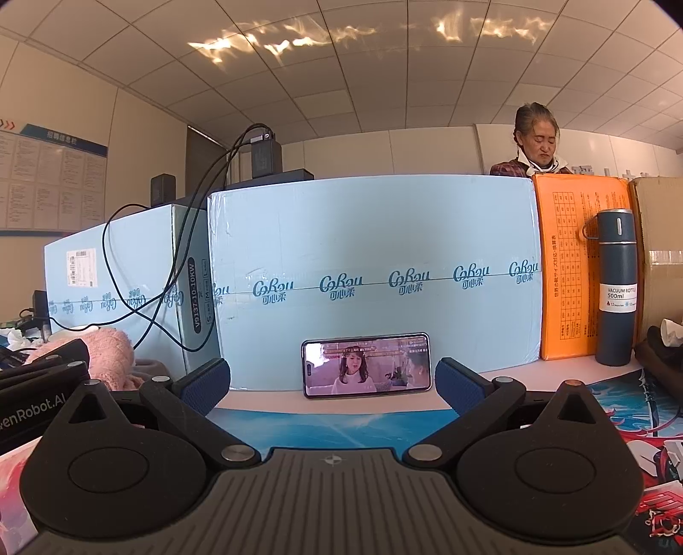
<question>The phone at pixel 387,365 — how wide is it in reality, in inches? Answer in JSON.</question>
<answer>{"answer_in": 3.0}</answer>
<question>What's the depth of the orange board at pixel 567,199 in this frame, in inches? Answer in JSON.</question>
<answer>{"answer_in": 15.1}</answer>
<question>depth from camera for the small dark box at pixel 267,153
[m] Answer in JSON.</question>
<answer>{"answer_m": 0.477}</answer>
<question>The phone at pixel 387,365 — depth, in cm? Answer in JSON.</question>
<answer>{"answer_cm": 39.4}</answer>
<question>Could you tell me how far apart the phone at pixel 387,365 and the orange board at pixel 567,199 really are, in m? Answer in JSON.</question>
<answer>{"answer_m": 0.380}</answer>
